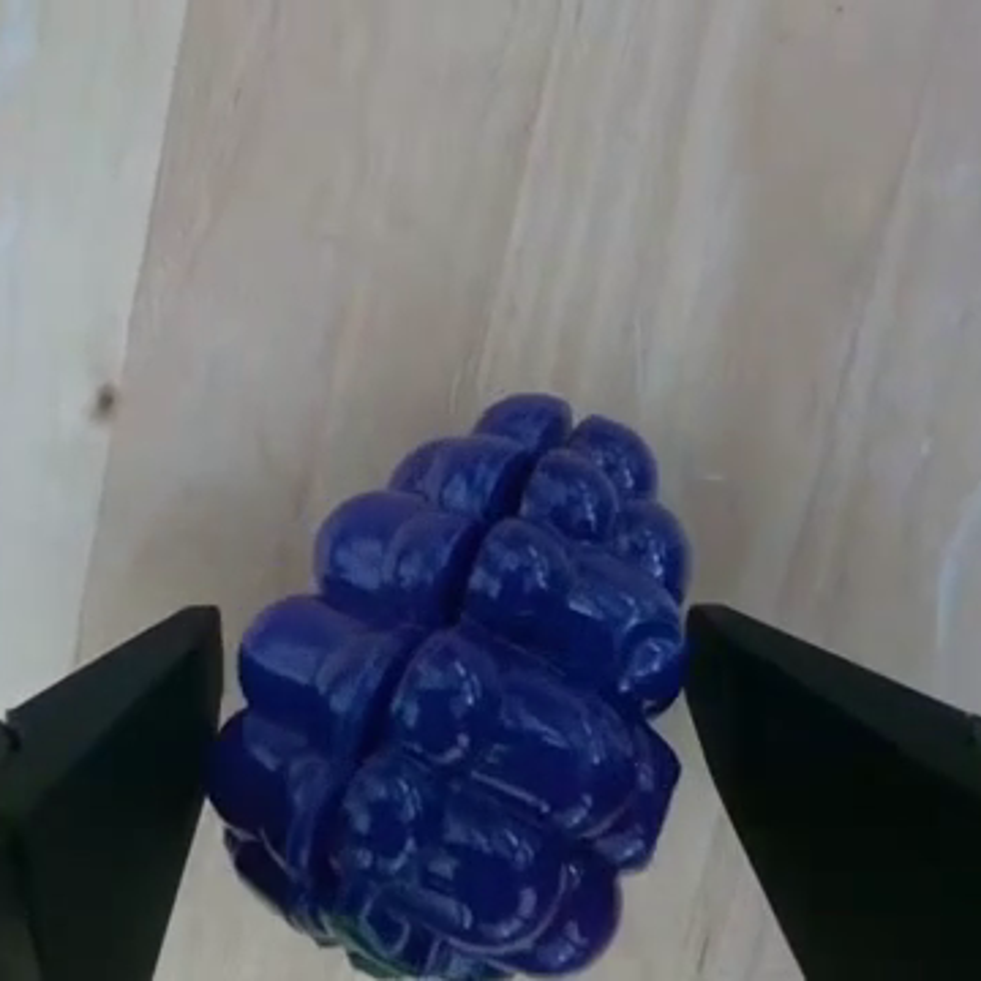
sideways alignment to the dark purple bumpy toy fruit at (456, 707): Left by 0.003 m
